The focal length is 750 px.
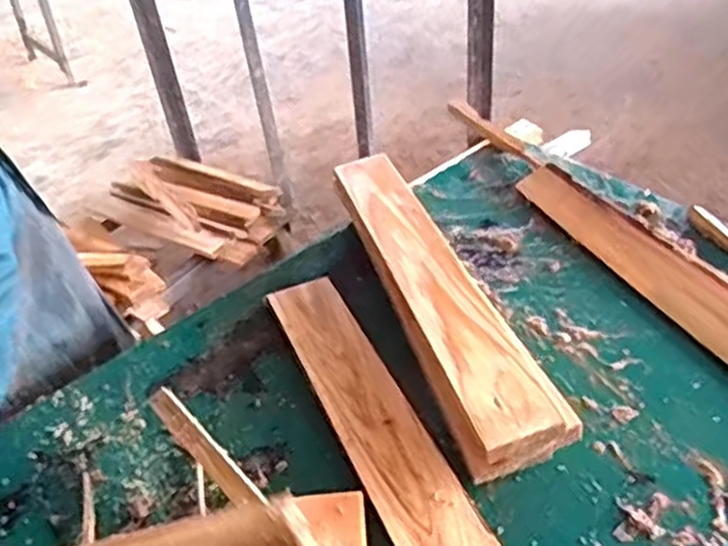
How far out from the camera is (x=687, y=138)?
7.145 ft

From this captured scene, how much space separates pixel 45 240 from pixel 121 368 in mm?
175

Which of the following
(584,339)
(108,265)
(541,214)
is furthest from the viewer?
(108,265)

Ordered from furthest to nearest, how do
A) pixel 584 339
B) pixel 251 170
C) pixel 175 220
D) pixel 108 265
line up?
pixel 251 170
pixel 175 220
pixel 108 265
pixel 584 339

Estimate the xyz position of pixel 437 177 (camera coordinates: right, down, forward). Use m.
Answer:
(0.101, -0.131, 1.031)

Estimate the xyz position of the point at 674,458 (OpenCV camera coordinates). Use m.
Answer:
(0.271, 0.162, 0.651)

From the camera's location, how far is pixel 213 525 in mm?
435

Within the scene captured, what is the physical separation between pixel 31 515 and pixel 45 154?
2.31 meters

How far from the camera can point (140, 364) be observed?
799 mm

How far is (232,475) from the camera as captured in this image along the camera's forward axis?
0.62 meters

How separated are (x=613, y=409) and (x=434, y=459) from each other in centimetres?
18.2

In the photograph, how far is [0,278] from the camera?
2.000ft

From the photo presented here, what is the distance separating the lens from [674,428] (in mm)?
672

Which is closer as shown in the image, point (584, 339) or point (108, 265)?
point (584, 339)

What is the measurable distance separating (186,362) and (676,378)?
0.49 m

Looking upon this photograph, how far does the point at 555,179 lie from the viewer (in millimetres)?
965

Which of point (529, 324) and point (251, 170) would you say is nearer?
point (529, 324)

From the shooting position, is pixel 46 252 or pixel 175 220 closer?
pixel 46 252

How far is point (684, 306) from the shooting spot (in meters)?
0.79

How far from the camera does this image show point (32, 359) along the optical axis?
0.87 m

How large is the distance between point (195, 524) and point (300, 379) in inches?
12.45

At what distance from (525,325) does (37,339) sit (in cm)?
55.1

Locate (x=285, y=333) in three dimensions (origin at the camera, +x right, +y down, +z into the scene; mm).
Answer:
(-83, 64, 803)
